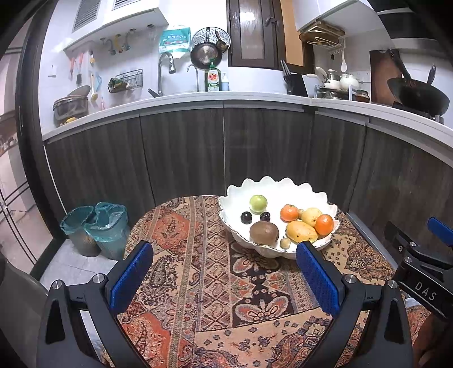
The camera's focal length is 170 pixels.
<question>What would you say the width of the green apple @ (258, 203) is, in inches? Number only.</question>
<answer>1.8</answer>
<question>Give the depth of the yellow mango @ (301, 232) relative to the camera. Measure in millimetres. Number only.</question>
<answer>335</answer>
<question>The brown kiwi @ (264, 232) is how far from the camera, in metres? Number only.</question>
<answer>0.327</answer>
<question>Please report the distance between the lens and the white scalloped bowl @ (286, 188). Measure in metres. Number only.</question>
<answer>0.487</answer>
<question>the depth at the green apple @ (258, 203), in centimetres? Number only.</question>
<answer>43.4</answer>
